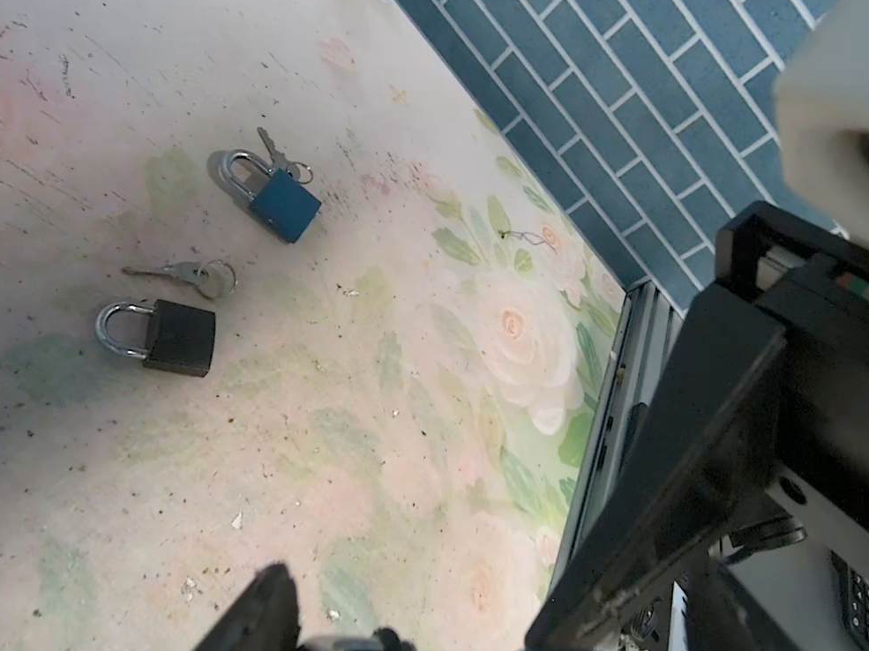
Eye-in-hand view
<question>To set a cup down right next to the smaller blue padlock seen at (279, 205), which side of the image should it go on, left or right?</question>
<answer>left</answer>
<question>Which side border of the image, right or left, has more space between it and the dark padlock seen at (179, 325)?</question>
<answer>right</answer>
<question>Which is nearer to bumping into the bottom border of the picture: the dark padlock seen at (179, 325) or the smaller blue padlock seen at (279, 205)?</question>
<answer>the dark padlock</answer>
